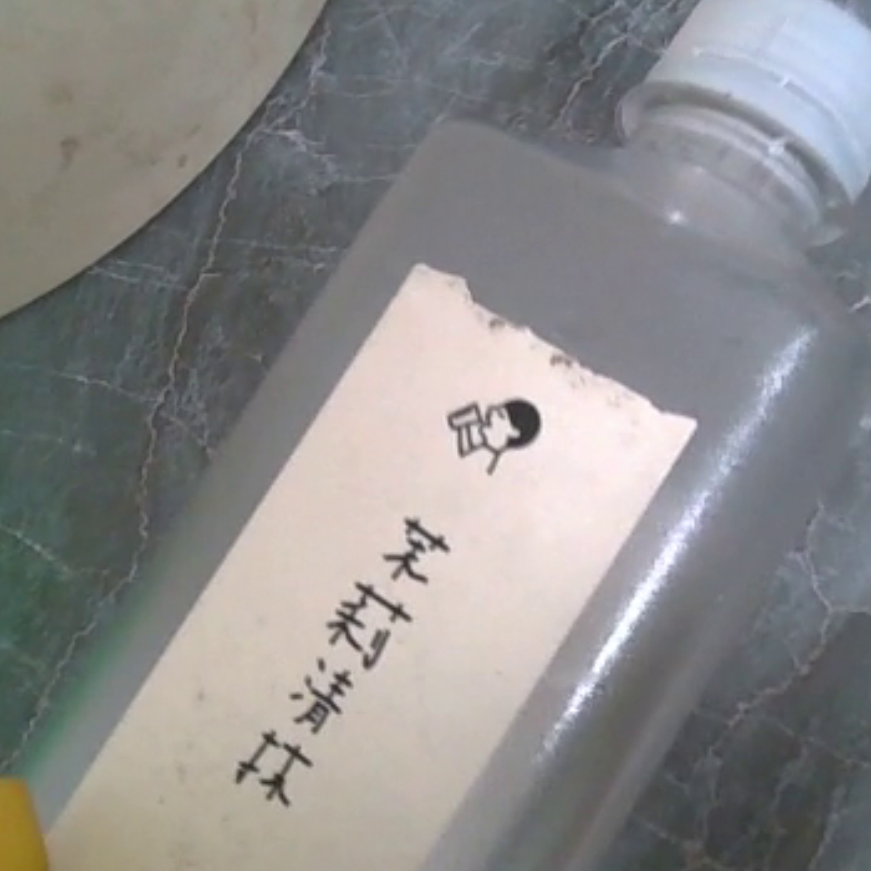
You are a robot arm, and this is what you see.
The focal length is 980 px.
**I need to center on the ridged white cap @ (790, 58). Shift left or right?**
I'd say right.

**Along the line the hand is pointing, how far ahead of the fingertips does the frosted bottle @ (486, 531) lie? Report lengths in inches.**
Around 0.3 in forward.

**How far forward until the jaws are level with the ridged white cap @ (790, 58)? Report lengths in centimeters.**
Approx. 4.9 cm.

